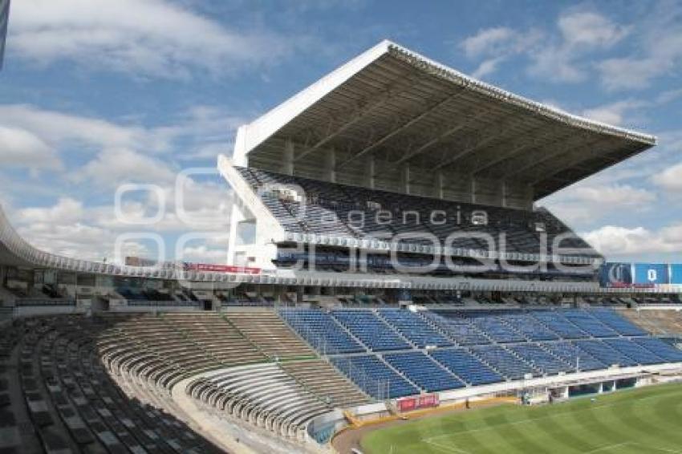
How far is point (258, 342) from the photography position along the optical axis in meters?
39.3

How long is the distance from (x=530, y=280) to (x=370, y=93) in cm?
3510

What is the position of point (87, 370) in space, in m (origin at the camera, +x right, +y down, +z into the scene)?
(-7.86, 4.44, 18.53)

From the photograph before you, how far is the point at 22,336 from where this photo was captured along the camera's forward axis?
2081 centimetres

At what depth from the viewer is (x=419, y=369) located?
4353 centimetres

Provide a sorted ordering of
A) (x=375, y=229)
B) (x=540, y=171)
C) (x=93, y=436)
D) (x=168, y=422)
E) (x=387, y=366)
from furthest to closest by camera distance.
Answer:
(x=540, y=171), (x=375, y=229), (x=387, y=366), (x=168, y=422), (x=93, y=436)

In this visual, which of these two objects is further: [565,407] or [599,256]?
[599,256]

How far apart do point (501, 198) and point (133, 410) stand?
6372 cm

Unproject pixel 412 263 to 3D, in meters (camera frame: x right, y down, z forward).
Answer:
(6.99, 3.59, 58.91)

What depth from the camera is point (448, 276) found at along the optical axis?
62594 millimetres

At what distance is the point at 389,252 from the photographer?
5791 centimetres

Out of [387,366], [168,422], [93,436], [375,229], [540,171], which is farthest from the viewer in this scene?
[540,171]

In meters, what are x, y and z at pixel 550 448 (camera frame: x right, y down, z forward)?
(10.92, 11.54, 31.14)

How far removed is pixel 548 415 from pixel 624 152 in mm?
36943

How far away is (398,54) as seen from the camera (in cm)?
4000

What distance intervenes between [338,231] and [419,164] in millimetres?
14349

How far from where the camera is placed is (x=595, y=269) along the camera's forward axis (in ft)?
253

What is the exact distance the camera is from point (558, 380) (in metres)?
48.7

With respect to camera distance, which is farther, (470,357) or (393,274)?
(393,274)

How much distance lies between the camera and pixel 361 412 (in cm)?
3591

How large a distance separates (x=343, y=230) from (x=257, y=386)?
23.1 meters

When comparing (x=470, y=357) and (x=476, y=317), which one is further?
(x=476, y=317)

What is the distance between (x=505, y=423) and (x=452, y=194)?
35502 mm
